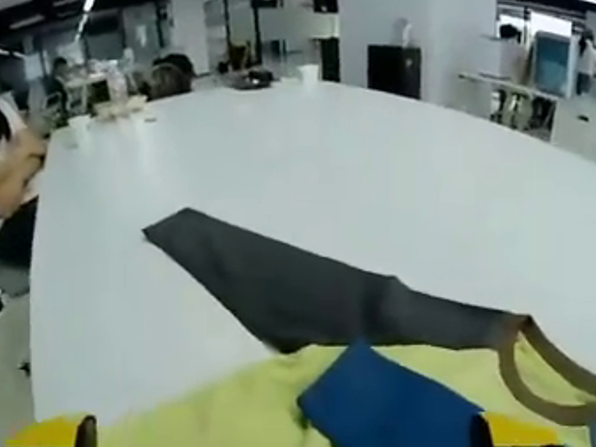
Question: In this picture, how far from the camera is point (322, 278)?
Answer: It's 15.4 in away.

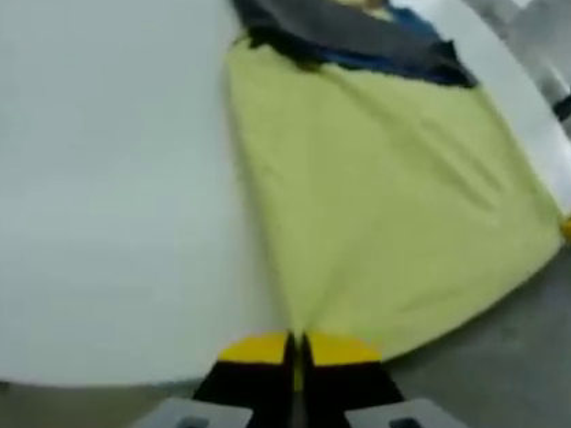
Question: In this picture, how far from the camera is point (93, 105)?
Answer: It's 6.2 in away.

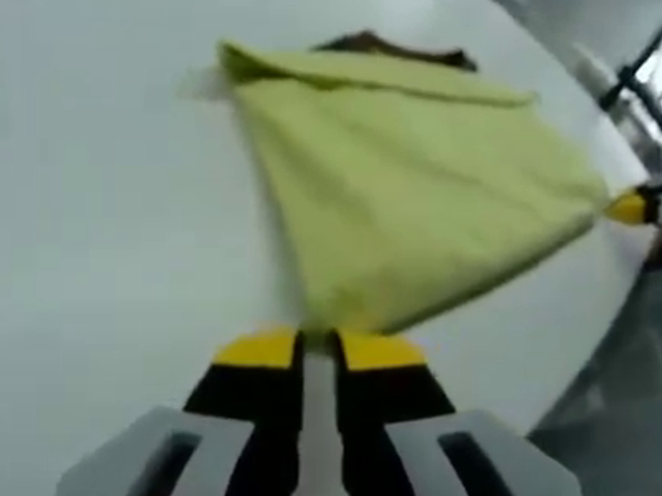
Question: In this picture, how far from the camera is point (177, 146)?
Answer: It's 6.0 in away.

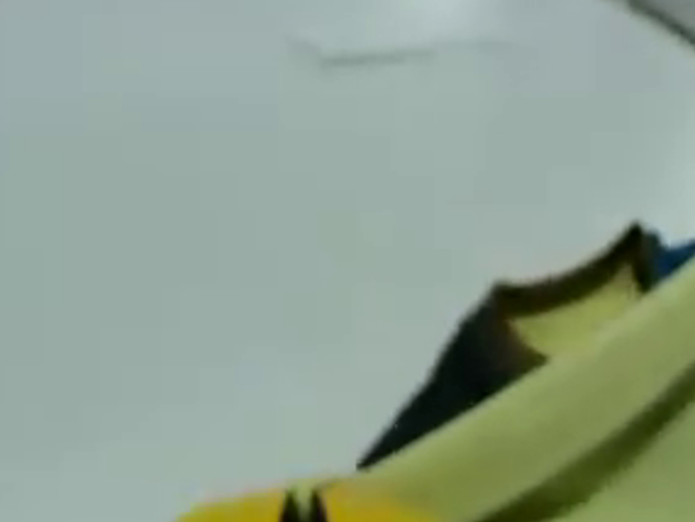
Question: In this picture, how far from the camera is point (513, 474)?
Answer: It's 5.3 in away.

